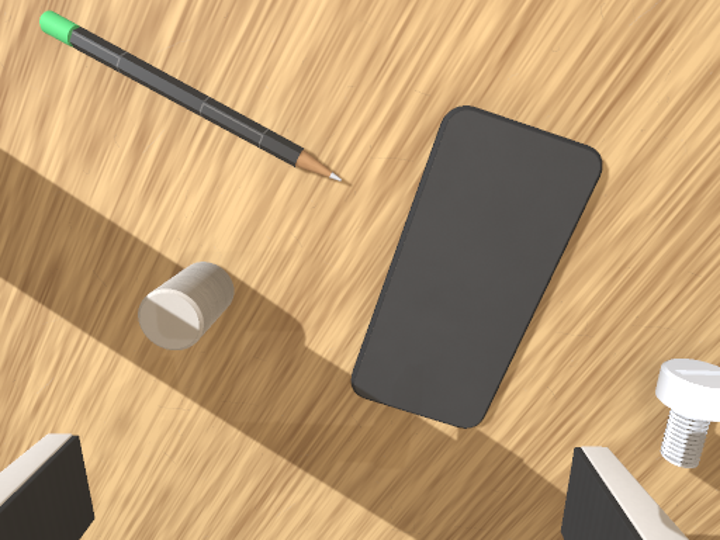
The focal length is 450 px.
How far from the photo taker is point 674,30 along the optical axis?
179mm

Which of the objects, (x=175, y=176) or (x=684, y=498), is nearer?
(x=175, y=176)

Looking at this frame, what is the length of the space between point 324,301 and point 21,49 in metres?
0.172

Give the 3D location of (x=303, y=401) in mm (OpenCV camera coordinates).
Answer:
(-30, 70, 240)

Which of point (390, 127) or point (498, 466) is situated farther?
point (498, 466)

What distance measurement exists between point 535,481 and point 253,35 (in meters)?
0.263

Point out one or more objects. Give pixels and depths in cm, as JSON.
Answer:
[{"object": "phone", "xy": [473, 265], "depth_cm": 20.3}, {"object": "cylinder", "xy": [186, 305], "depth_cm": 18.1}, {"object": "pencil", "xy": [179, 93], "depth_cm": 18.8}, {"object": "bolt", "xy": [692, 405], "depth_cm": 19.7}]

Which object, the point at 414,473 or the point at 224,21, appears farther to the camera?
the point at 414,473

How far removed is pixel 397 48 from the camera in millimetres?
186

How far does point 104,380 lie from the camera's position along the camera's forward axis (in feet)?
0.796

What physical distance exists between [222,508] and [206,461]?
0.033m

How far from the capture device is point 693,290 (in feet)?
0.688

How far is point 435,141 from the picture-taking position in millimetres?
191

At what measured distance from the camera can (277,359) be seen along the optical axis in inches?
9.17

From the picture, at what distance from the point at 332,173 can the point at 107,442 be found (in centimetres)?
20.0

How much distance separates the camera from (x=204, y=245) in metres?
0.216

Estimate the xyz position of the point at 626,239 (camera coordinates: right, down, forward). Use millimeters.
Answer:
(121, -14, 204)

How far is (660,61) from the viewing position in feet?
0.598
